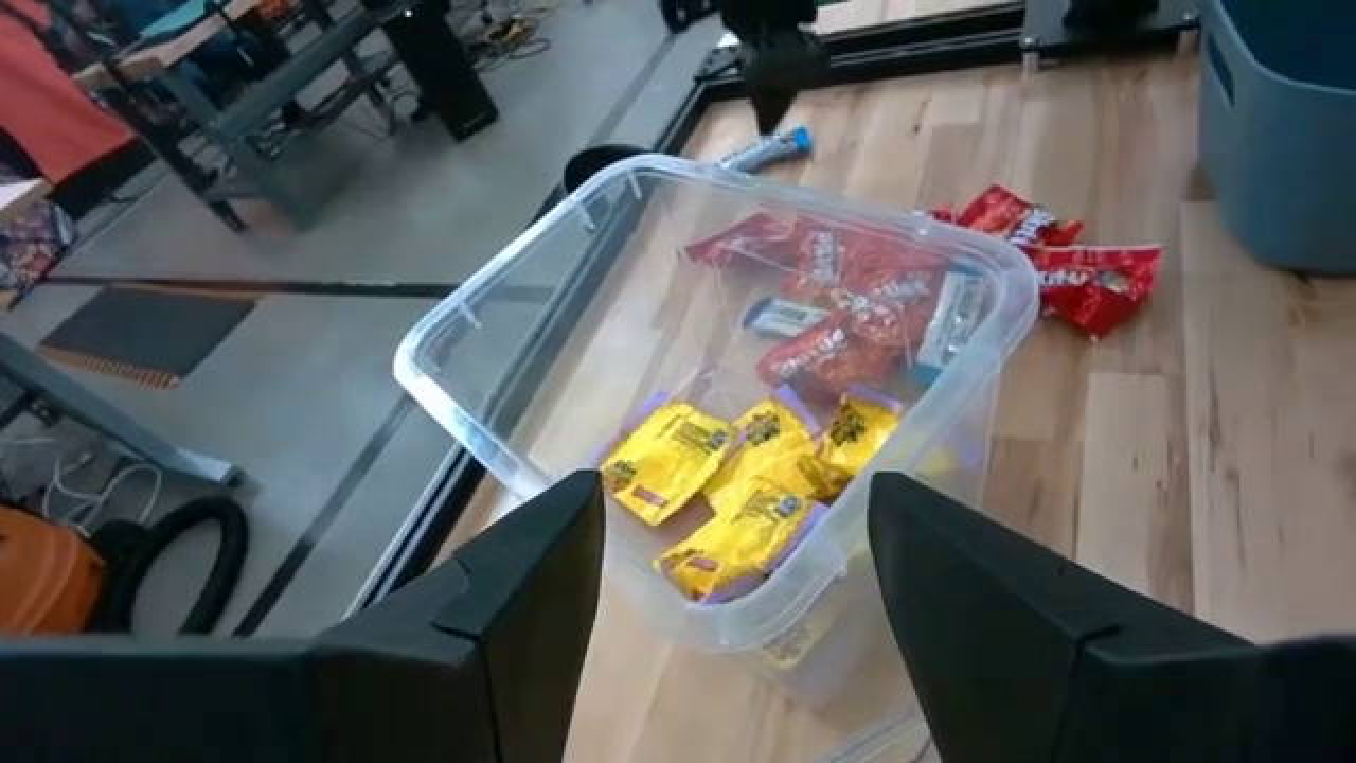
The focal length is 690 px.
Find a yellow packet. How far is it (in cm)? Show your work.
Position in the image: (666, 456)
Opposite edges: (627, 505), (700, 414)
Apparent span = √((700 − 627)² + (505 − 414)²) = 117 px
True span ≈ 6.9 cm
Depth = focal length × true span ÷ apparent span = 690 × 6.9 ÷ 117 = 40.7 cm
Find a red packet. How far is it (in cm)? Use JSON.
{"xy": [1094, 276], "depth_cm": 39.5}
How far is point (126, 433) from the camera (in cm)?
215.9
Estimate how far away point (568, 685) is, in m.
0.085
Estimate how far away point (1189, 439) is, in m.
0.334
